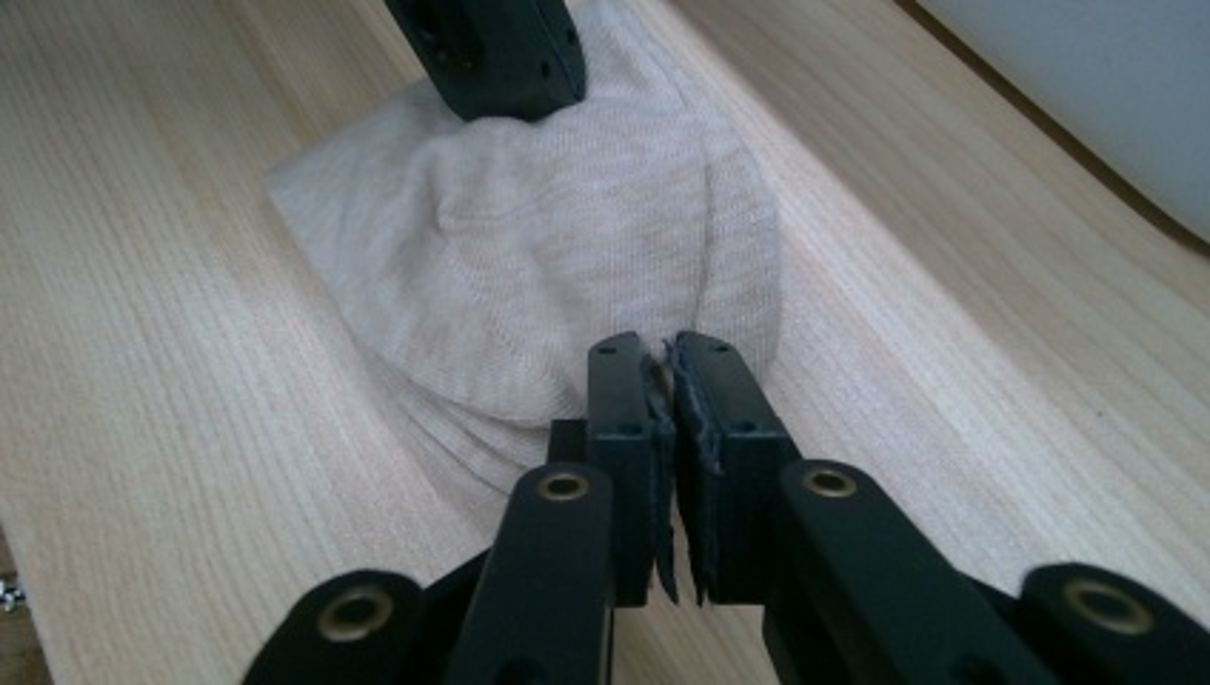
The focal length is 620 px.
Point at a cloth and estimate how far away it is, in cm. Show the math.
Pixel: (509, 238)
Edge pixels: (364, 349), (740, 146)
Apparent size = sqrt((740 - 364)**2 + (349 - 146)**2) = 427 px
True size ~ 6.7 cm
Distance from the camera = focal length * true size / apparent size = 620 * 6.7 / 427 = 9.7 cm
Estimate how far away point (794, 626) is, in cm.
6.2
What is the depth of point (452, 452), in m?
0.112
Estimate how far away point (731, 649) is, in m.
0.105
